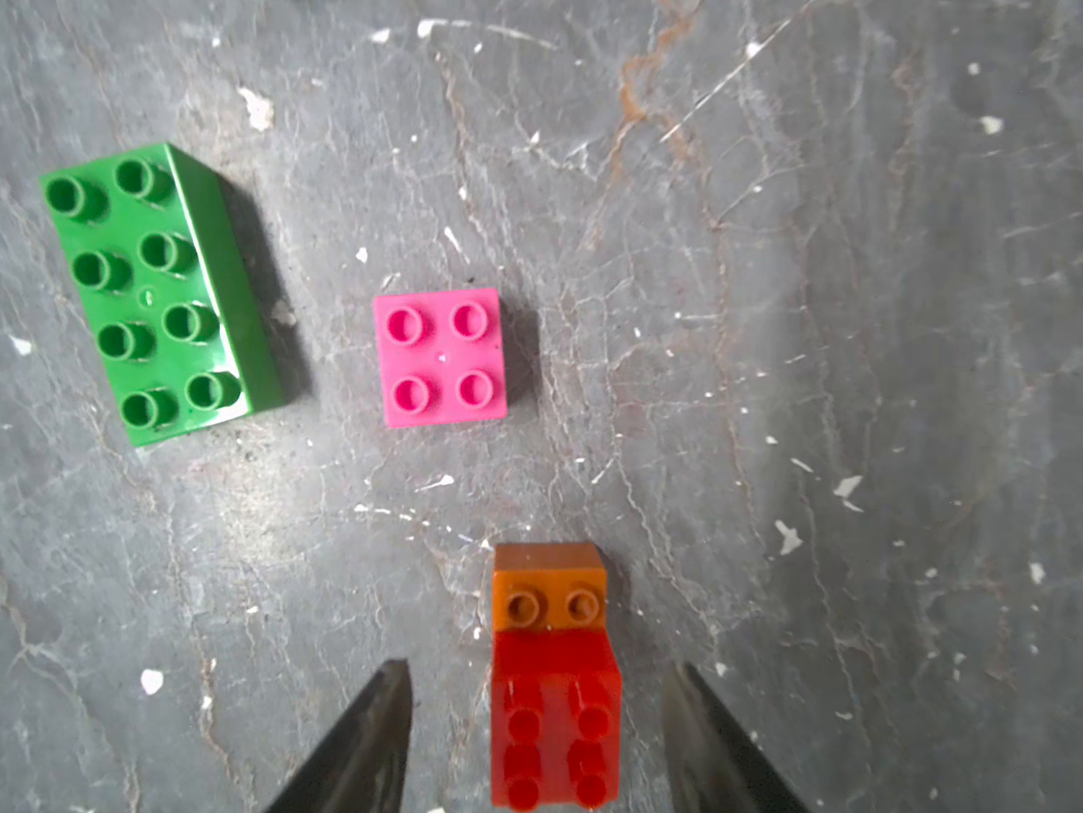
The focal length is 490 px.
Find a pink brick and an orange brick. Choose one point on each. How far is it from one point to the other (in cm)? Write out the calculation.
Pink brick: at (441, 328), depth ~ 12.5 cm
Orange brick: at (547, 578), depth ~ 13.3 cm
Gap across the image ~ 6.8 cm
Depth gap = 13.3 - 12.5 = 0.8 cm
Distance = sqrt(gap across the image**2 + depth gap**2) = sqrt(6.8**2 + 0.8**2) = 6.8 cm
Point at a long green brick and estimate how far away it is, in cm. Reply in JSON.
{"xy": [138, 214], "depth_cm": 11.7}
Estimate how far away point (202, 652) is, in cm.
14.8
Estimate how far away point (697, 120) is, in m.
0.142
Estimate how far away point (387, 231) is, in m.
0.140
